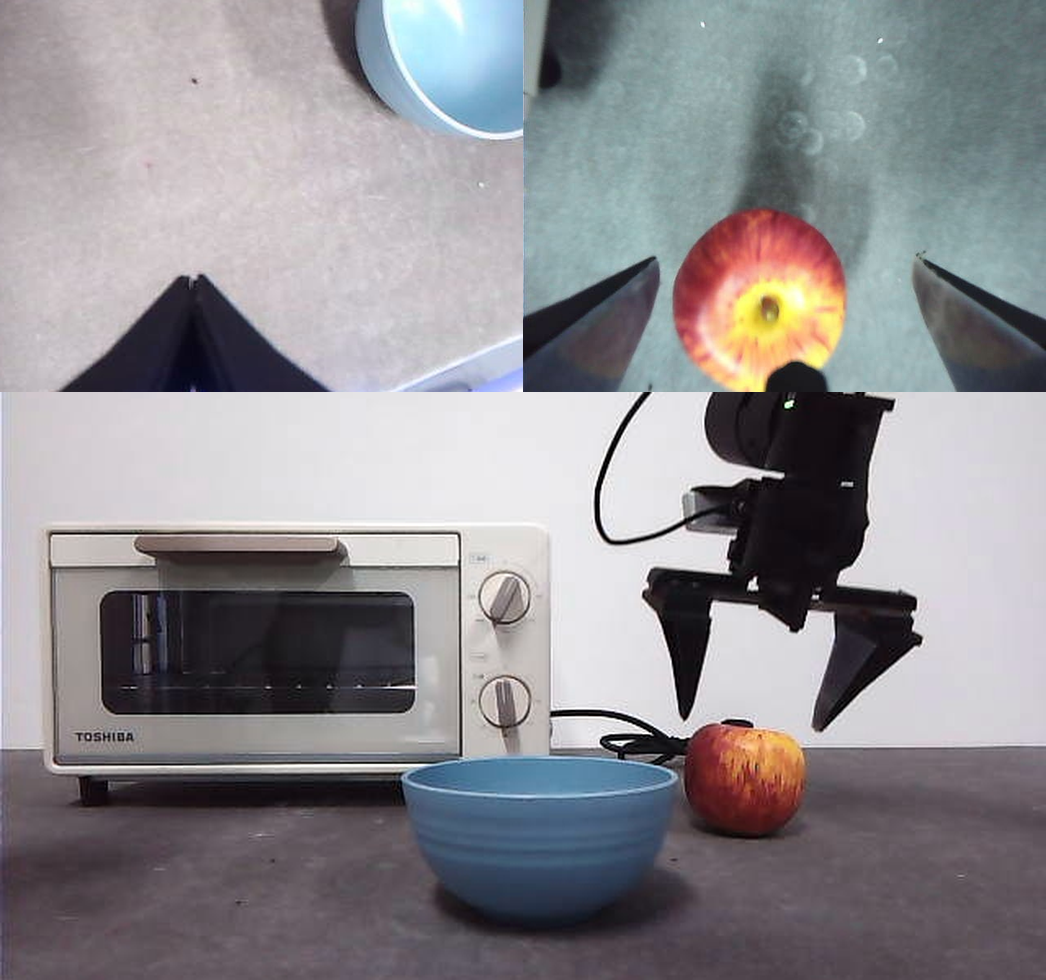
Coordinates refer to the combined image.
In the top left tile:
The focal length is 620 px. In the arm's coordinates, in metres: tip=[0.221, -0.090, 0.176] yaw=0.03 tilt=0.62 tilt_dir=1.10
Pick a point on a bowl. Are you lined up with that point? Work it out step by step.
Bowl: pixel (467, 19)
Spot straight below the gripper: (72, 297)
Offset right in the image ~ 0.219 m
Offset up in the image ~ 0.154 m
Image right, in the arm's axes = (cos(yaw), sin(yaw)) = (cos(0.03), sin(0.03)) = (1.000, 0.030)
Image up, in the arm's axes = (-sin(yaw), cos(yaw)) = (-0.030, 1.000)
Move = offset right * image right + offset up * image up = 0.219 * (1.000, 0.030) + 0.154 * (-0.030, 1.000) = (0.214, 0.161) m
Goal = tip + move = (0.221, -0.090) + (0.214, 0.161) = (0.435, 0.071) m
Distance to move = sqrt(0.214**2 + 0.161**2) = 0.268 m
Lined up (within 0.02 m)? 0.268 >= 0.02, so no
